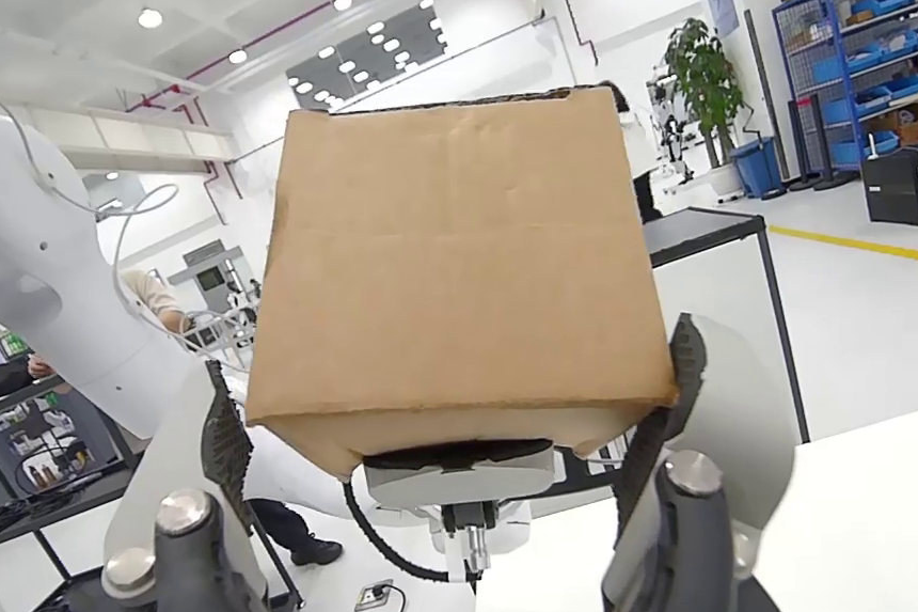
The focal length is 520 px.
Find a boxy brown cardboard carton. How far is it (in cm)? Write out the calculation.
Pixel: (461, 278)
Opposite edges: (260, 298), (651, 268)
Size in the image = sqrt((651 - 260)^2 + (298 - 268)^2) = 392 px
True size: about 7.6 cm
Distance from the camera = focal length * true size / size in the image = 520 * 7.6 / 392 = 10.1 cm
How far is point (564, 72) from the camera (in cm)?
644.7
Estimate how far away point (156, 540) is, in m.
0.079
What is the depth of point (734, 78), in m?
4.824
